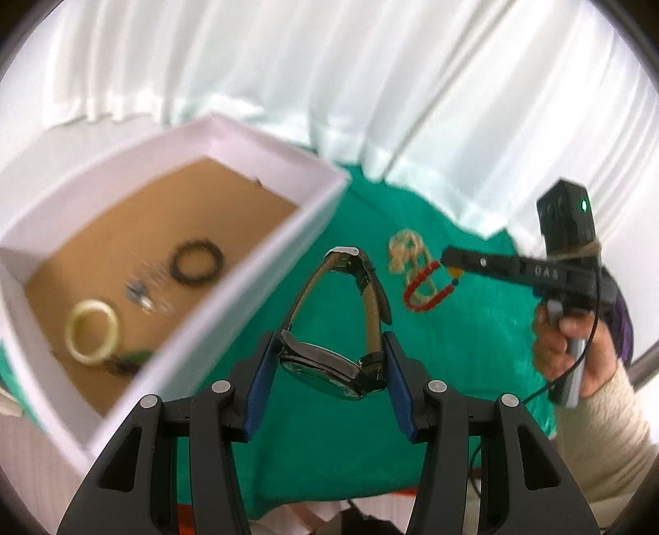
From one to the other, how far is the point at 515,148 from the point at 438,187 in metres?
0.271

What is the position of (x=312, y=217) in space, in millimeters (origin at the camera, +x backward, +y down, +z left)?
(-307, -67, 19)

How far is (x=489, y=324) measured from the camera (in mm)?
465

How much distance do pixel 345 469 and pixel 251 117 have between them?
28.28 inches

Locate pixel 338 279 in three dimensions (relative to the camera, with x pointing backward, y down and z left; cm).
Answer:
(-39.5, 1.2, -1.6)

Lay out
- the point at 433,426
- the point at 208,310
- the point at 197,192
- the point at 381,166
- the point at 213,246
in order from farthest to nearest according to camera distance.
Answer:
the point at 381,166
the point at 197,192
the point at 213,246
the point at 208,310
the point at 433,426

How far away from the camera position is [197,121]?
35.8 centimetres

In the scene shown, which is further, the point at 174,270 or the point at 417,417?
the point at 174,270

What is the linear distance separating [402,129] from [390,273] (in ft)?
1.210

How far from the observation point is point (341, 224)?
0.479 metres

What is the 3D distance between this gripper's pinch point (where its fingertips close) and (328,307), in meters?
0.228

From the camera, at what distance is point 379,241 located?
0.488m

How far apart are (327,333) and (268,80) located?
0.574 meters

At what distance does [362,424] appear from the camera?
0.878 ft

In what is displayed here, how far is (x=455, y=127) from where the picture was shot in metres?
0.519

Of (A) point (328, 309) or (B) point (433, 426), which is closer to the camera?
(B) point (433, 426)

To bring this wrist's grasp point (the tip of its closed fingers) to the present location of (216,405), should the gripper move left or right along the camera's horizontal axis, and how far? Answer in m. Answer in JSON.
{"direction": "left", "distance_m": 0.034}

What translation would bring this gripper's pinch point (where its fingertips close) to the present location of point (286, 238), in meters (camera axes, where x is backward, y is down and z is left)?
(-0.131, -0.069, 0.043)

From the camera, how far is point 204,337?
0.178 meters

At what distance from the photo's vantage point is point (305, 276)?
1.233 ft

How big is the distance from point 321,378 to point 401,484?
10.69 inches

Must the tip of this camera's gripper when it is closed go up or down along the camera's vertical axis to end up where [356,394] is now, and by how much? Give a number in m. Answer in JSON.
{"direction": "down", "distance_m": 0.019}

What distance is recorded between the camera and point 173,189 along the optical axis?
1.200 ft

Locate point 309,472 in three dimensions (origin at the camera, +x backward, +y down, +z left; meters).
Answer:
(-0.213, 0.220, 0.021)

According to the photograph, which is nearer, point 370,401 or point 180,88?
point 370,401

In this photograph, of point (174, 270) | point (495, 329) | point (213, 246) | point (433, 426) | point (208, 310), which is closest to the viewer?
point (433, 426)

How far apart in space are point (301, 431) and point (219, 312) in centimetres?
16.5
